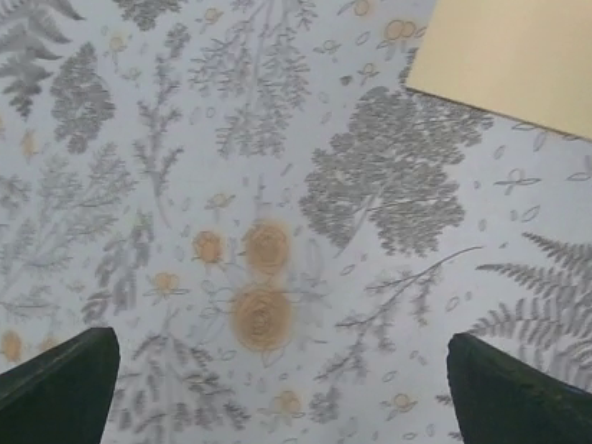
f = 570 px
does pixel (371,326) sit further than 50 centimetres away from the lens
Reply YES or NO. NO
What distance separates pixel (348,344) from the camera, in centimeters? 31.0
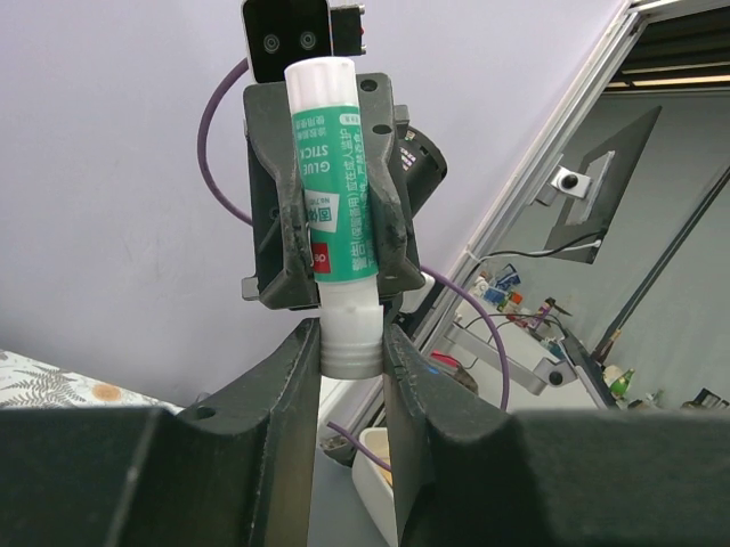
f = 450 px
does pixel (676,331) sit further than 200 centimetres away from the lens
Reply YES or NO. YES
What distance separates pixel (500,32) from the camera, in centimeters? 68.3
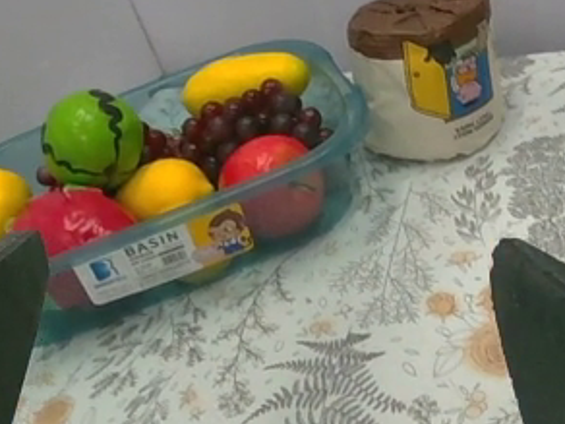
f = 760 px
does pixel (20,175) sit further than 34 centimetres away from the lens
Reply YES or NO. YES
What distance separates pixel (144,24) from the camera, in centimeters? 92.6
